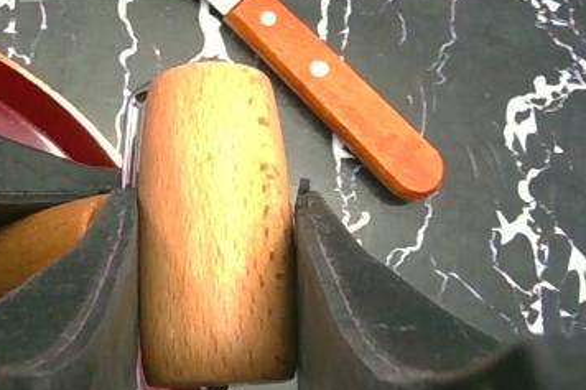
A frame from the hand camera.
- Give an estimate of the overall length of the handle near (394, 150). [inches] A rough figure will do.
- I'd guess 4 inches.
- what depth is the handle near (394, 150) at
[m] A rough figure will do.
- 0.30 metres, roughly.
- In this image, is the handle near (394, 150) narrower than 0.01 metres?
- no
